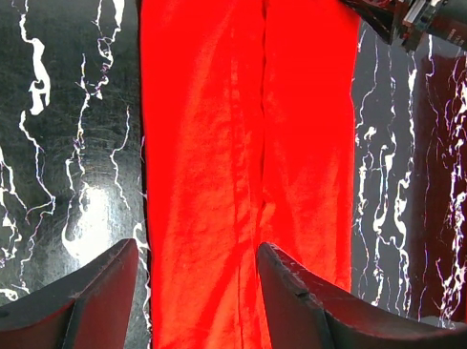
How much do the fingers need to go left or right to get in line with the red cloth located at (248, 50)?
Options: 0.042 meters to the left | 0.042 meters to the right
0.042 meters to the right
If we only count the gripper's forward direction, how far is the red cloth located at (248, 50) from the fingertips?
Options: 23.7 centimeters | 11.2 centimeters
23.7 centimeters
